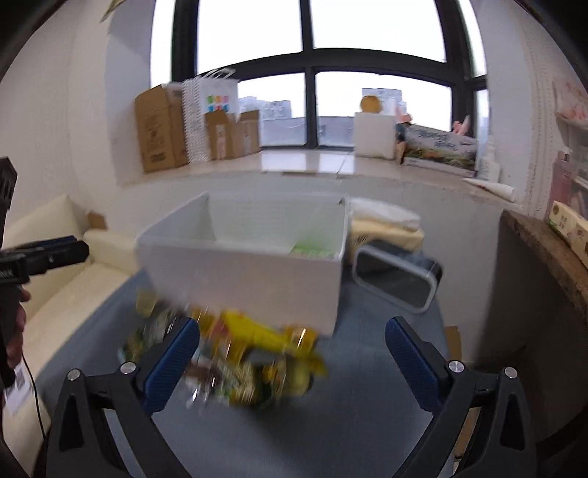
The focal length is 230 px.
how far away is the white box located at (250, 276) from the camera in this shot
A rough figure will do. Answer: around 10 inches
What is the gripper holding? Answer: nothing
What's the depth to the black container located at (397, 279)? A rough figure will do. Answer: around 12 inches
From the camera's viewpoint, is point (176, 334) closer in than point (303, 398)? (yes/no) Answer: yes
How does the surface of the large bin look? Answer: plain and smooth
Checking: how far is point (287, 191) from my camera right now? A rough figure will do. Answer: around 22 inches
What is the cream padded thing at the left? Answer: a sofa
